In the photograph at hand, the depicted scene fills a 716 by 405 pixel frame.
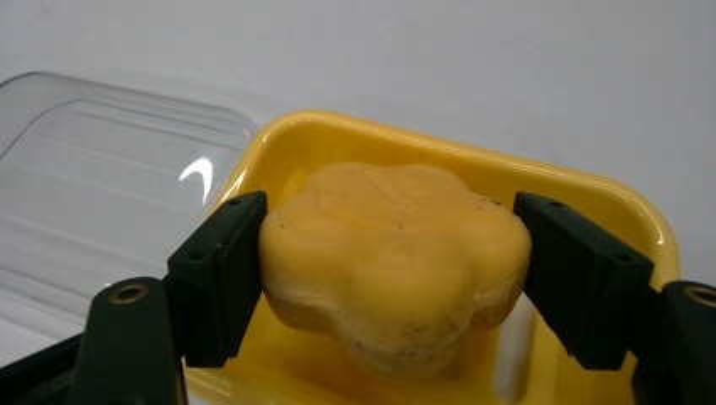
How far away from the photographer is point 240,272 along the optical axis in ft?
0.247

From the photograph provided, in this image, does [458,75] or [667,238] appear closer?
[667,238]

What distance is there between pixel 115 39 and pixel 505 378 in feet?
0.842

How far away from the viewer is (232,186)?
11.6cm

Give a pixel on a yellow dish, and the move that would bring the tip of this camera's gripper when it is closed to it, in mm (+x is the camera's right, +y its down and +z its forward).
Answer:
(473, 159), offset (27, -20, 2)

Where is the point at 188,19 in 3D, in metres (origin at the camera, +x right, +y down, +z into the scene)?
(-0.099, -0.107, 0.214)

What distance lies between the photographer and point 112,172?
165 millimetres

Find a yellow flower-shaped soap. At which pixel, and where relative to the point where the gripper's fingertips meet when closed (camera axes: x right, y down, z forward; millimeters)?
(392, 253), offset (-2, 3, -44)

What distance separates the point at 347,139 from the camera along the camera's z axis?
0.127 m

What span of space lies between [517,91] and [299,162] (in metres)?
0.111

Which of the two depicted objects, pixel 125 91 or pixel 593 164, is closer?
pixel 593 164

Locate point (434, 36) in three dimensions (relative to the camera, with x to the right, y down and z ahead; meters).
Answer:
(0.041, -0.088, 0.194)

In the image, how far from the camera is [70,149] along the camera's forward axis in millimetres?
173

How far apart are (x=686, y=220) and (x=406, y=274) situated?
13.9 cm

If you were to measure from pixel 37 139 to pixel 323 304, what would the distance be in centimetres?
18.9

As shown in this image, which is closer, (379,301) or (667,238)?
(379,301)

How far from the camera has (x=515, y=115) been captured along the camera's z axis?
0.547ft

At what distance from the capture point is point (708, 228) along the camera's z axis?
0.138 meters

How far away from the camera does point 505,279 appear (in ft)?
0.246
